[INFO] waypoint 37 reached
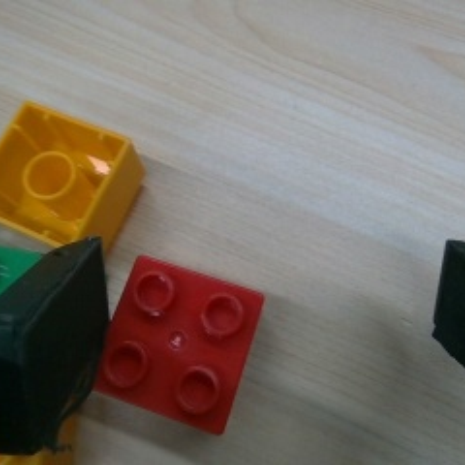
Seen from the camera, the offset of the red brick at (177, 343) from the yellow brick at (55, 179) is 1.3 inches right, 1.5 inches down and 0.5 inches back.
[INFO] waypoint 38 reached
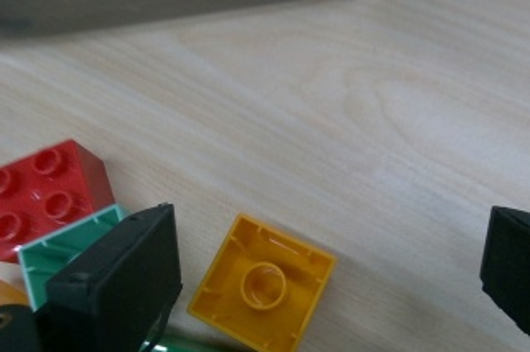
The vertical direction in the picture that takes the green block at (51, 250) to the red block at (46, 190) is up.
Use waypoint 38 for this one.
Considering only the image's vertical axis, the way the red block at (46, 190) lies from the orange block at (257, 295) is up.
